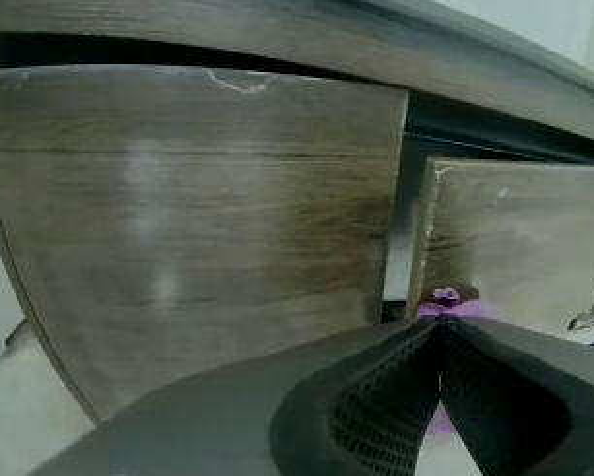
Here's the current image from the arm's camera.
Depth of the spot at (173,333) from the viewer in centimeters?
Answer: approximately 32.1 centimeters
Using depth, how far is the spot at (230,173) from the spot at (158,236) in centimeters?
Answer: approximately 8.6 centimeters
Does the spot at (158,236) fall at a range of less than 53 centimeters from the camera?
Answer: yep
Could you estimate how far the spot at (538,206) is from the camera in centimeters?
Answer: approximately 21.6 centimeters
In this image, is the spot at (360,177) over 18 centimeters away from the camera?
Answer: yep
How far does the camera sit from the spot at (183,300) in centimeters?
Answer: approximately 29.9 centimeters
Say the depth of the spot at (363,220). (in centimeters)
Answer: approximately 25.5 centimeters
The spot at (230,173) — depth in centimeters?
Answer: approximately 23.8 centimeters
